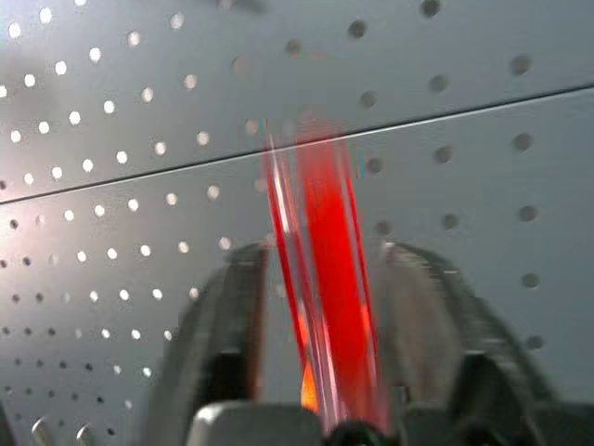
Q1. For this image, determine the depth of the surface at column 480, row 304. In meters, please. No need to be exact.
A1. ~0.07 m.

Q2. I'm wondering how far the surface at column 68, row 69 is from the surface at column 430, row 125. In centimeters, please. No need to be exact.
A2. ~19 cm.

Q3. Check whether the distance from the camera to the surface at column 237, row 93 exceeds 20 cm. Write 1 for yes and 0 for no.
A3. 0

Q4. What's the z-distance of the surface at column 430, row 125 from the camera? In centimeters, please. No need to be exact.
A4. ~15 cm.

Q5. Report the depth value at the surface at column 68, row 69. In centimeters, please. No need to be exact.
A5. ~19 cm.

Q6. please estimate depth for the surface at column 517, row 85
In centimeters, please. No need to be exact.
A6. ~13 cm.

